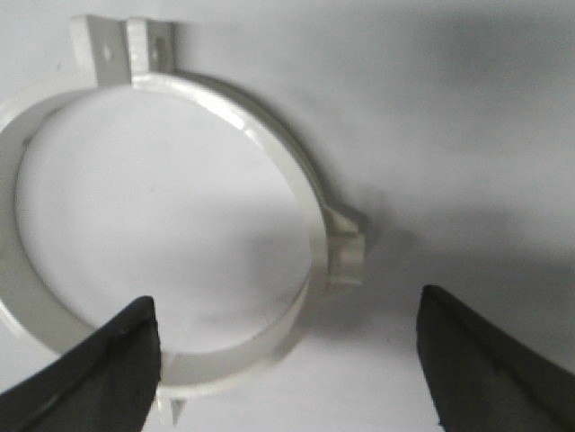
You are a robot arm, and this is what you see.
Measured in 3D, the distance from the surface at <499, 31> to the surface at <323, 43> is 54 mm.
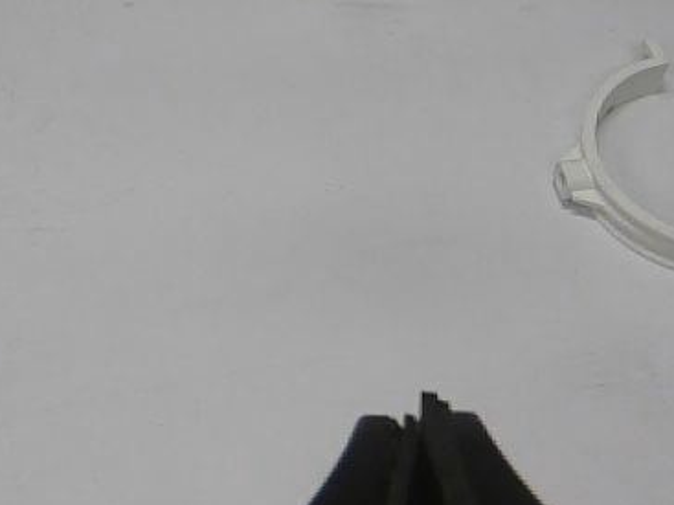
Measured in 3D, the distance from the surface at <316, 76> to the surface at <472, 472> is 380 mm.
